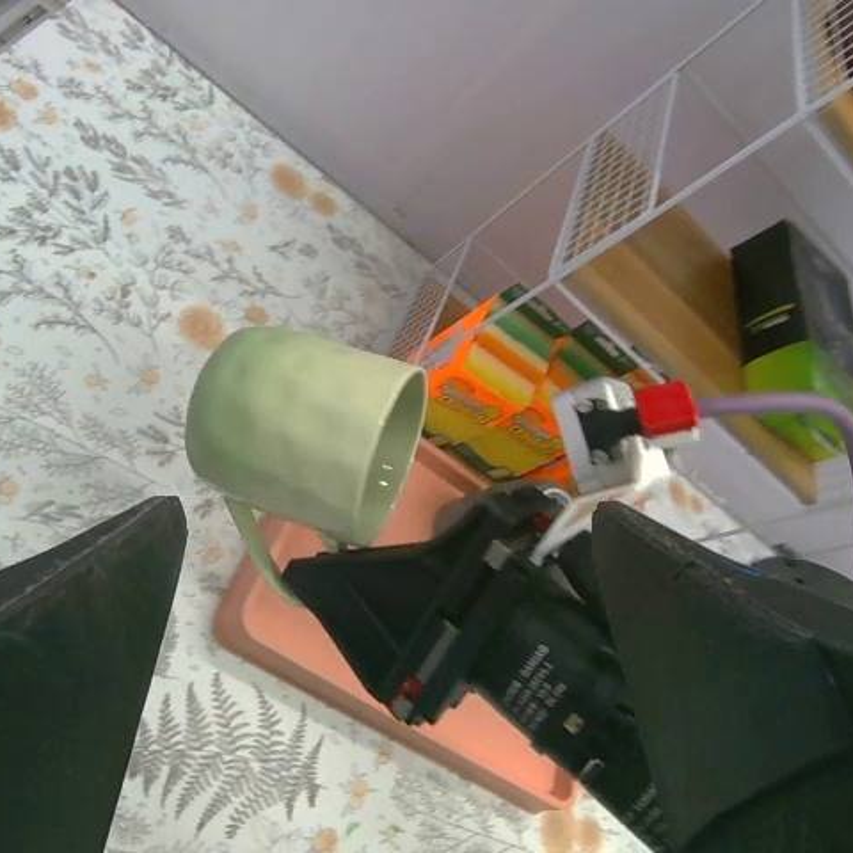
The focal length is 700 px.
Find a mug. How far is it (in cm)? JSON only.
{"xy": [302, 422], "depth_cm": 28.3}
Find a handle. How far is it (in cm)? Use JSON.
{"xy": [278, 585], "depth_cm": 35.3}
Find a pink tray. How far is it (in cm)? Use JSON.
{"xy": [274, 635], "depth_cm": 50.4}
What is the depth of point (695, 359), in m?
0.51
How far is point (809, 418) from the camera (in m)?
0.52
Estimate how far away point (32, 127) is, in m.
0.54
